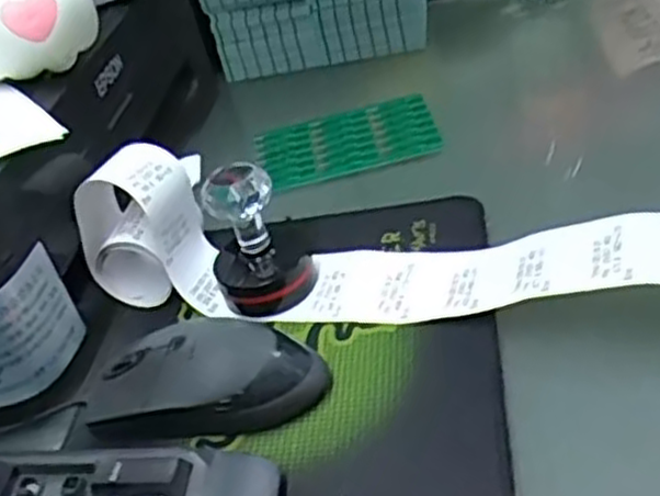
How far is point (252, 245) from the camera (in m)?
0.41
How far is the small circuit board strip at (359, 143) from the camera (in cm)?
57.3
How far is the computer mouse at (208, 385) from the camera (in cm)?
37.7
